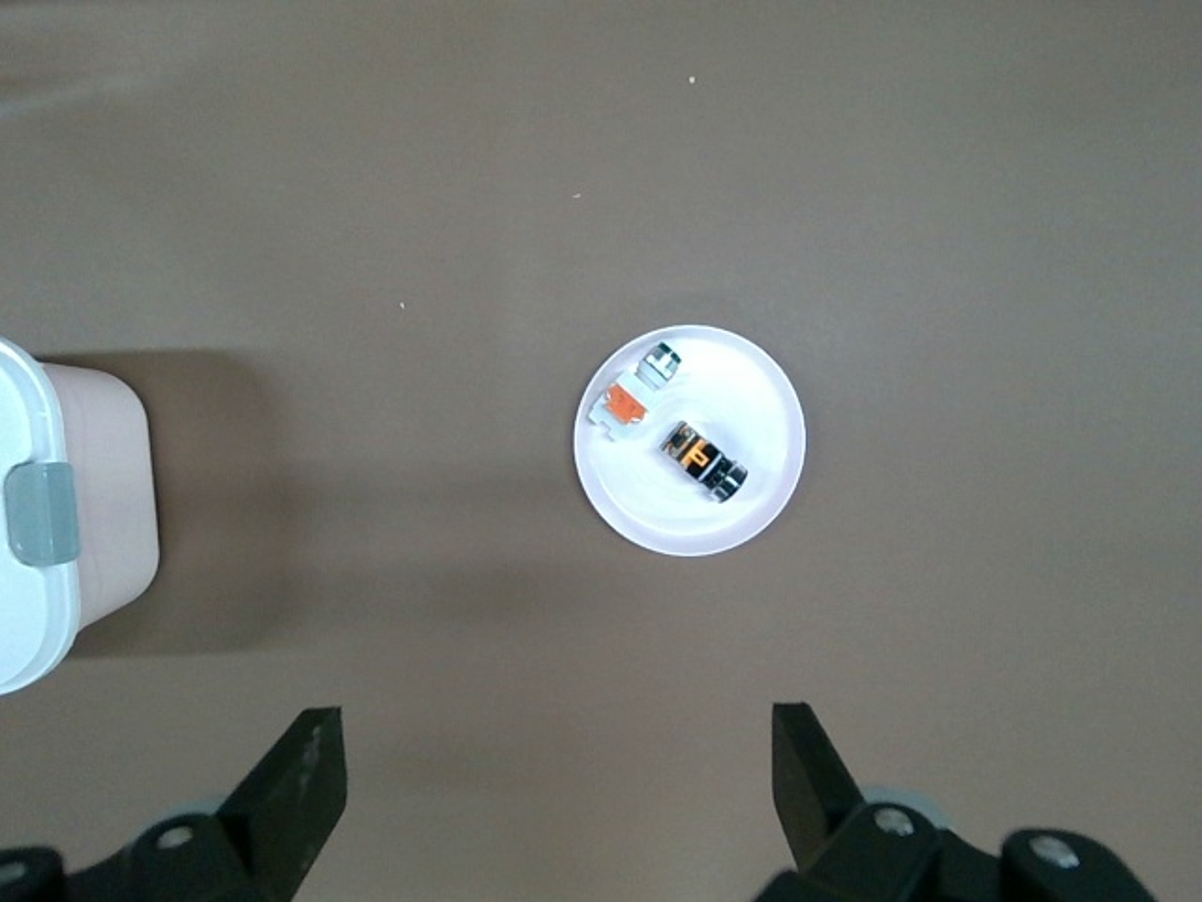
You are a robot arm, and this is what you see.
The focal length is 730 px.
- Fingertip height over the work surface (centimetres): 43.8
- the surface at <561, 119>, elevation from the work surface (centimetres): 0.0
